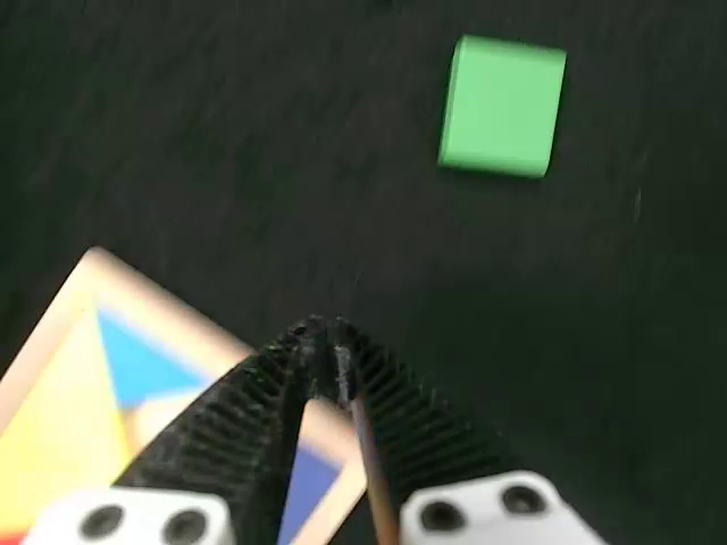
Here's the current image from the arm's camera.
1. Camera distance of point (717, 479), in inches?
8.2 in
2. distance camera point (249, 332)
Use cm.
18.3 cm
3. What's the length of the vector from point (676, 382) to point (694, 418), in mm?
18 mm
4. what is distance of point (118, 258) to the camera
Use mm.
176 mm
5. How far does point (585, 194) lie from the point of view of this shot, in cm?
18.8 cm
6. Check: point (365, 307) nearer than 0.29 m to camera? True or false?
true
